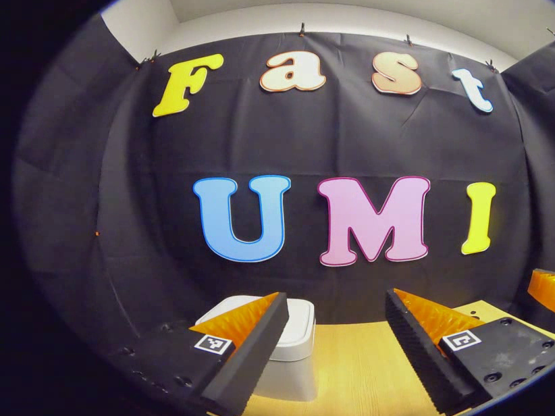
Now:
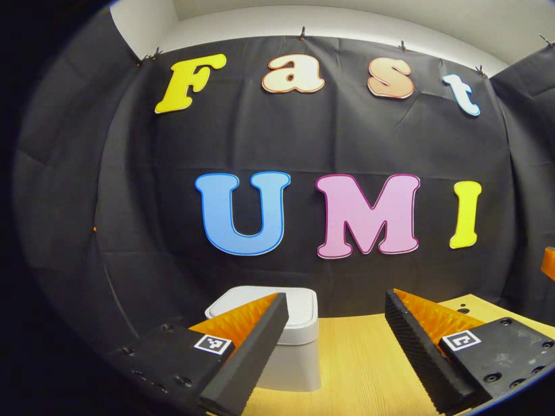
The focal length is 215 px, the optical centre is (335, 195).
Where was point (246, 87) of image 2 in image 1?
[244, 87]
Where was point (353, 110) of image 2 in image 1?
[357, 108]
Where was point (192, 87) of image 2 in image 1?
[189, 89]
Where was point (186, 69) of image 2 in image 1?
[183, 70]
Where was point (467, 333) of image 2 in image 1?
on the gripper
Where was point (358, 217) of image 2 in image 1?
[364, 222]
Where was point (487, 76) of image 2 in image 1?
[498, 71]
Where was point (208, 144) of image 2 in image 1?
[206, 148]
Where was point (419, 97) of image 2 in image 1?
[428, 93]
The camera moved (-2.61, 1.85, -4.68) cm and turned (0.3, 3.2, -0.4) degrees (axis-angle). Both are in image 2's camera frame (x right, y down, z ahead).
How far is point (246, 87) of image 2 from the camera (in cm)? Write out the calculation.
Match in image 1: (244, 87)
Lens distortion: too large to triangulate
Depth ≈ 66.7 cm
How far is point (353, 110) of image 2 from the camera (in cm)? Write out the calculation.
Match in image 1: (357, 108)
Lens distortion: too large to triangulate
Depth ≈ 71.7 cm
